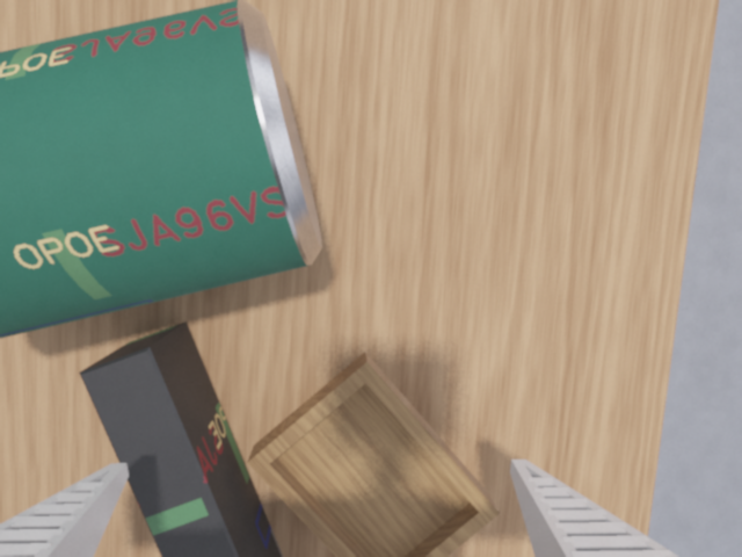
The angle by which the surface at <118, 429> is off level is 0°.
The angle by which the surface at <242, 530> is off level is 90°.
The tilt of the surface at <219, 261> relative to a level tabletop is 53°.
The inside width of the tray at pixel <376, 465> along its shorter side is 4.5 cm.
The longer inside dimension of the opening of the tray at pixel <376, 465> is 6.5 cm.
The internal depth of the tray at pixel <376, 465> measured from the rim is 0.9 cm.
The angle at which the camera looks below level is 82°.
